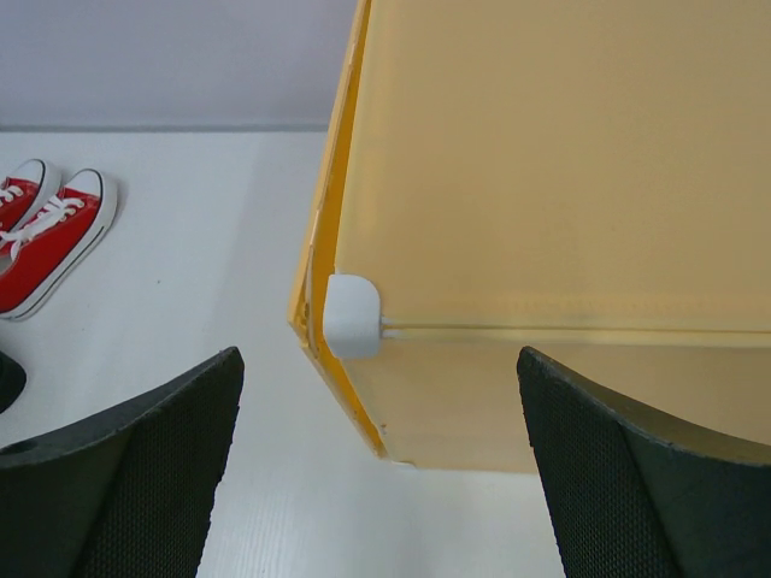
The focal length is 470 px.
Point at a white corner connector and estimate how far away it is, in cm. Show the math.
Pixel: (352, 306)
Edge pixels: (351, 275), (351, 358)
Span in the image = 358 - 275 = 83 px
Physical span ≈ 3.5 cm
Distance from the camera = focal length · physical span / span in the image = 470 · 3.5 / 83 = 19.8 cm
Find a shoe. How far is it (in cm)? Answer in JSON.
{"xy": [76, 217], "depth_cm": 65.8}
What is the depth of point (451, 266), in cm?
19.1
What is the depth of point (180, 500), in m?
0.102
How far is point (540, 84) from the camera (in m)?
0.239
